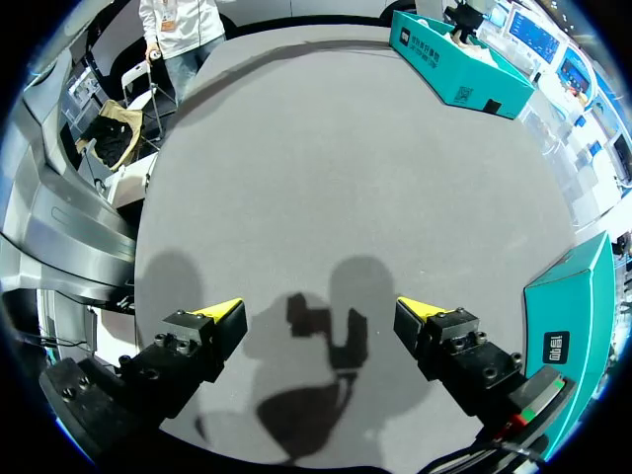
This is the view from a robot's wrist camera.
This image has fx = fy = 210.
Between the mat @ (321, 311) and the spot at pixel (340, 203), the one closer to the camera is the mat @ (321, 311).
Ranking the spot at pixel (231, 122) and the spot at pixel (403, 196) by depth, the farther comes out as the spot at pixel (231, 122).
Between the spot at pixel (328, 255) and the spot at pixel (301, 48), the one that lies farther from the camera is the spot at pixel (301, 48).
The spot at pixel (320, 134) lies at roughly 0.306 meters from the camera.
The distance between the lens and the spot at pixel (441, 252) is 0.236 meters.
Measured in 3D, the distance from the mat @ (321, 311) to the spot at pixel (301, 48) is 0.655 meters.
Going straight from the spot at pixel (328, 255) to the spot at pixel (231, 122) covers 0.296 meters.
